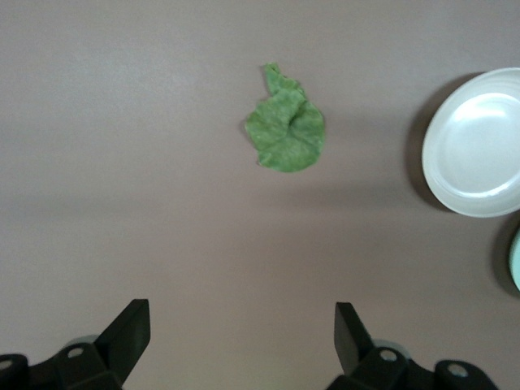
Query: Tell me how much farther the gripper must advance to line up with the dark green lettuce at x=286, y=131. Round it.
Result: About 26 centimeters
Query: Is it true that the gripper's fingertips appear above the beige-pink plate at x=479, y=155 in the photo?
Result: No
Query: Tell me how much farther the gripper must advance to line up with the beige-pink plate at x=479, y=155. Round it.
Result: About 28 centimeters
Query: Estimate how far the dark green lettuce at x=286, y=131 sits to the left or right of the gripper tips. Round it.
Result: 4 centimeters right
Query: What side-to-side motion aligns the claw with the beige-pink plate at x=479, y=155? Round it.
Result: 31 centimeters right
